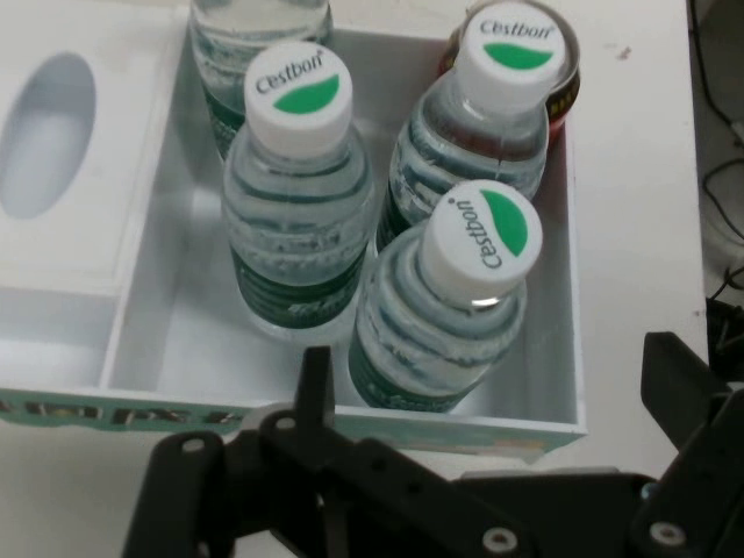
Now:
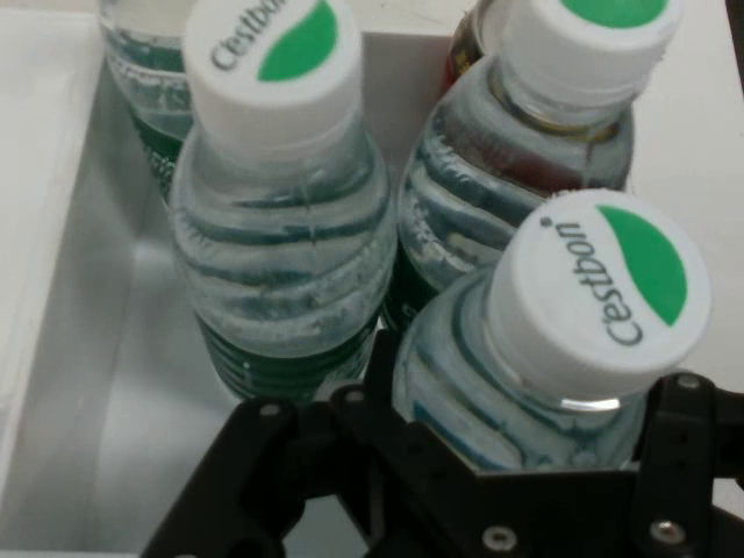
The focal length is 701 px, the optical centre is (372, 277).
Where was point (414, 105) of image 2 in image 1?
[415, 91]
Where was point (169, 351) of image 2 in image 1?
[218, 271]
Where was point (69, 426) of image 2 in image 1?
[150, 314]
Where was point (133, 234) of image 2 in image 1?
[193, 181]
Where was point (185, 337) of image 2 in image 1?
[230, 261]
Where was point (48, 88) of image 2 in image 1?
[141, 68]
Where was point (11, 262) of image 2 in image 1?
[117, 194]
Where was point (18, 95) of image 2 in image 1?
[119, 72]
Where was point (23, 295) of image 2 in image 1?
[126, 218]
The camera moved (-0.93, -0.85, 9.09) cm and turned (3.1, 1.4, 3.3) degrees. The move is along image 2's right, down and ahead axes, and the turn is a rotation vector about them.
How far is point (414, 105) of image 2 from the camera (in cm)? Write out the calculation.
In image 1: (415, 91)
Lens distortion: small
Without the rotation = (415, 91) rotated by (-3.1, -1.4, -3.3) degrees = (388, 130)
Parallax in x = 388 - 414 = -26 px
Pixels from centre = 388 - 372 = 16 px
Depth = (focal length · move right - pixels from centre · move ahead) / parallax = (701 · (-0.93) - 16 · 9.09) / (-26) = (-651.93 - 145.44) / (-26) = -797.37 / (-26) = 30.7 cm
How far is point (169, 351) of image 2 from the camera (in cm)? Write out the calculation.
In image 1: (218, 271)
Lens distortion: small
Without the rotation = (218, 271) rotated by (-3.1, -1.4, -3.3) degrees = (201, 318)
Parallax in y = 318 - 351 = -33 px
Pixels from centre = 318 - 277 = 41 px
Depth = (focal length · move down - pixels from centre · move ahead) / parallax = (701 · (-0.85) - 41 · 9.09) / (-33) = (-595.85 - 372.69) / (-33) = -968.54 / (-33) = 29.3 cm
